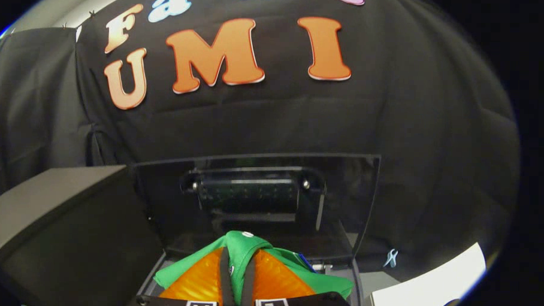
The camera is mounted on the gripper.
<question>Is the point at [111, 222] in excess of 600 mm from the lens?</question>
<answer>no</answer>
<question>Tell me the distance between the camera and the point at [353, 39]. [millimeters] No need to be exact.</question>
<answer>609</answer>
<question>Estimate the real-world distance between the point at [253, 114] and the point at [353, 39]. [millimeters] No need to be exact.</question>
<answer>560</answer>
<question>is the point at [380, 146] further away than 1000 mm from cam</question>
<answer>no</answer>
<question>Distance of the point at [253, 114] from the lens (millimeters)? No need to be exact.</question>
<answer>741</answer>
<question>distance from camera to the point at [284, 127] (millimeters)? No need to be exact.</question>
<answer>750</answer>
<question>Along the optical axis, what's the offset from the point at [109, 296] to the point at [175, 76] (millimeters)? No need to be exact.</question>
<answer>542</answer>
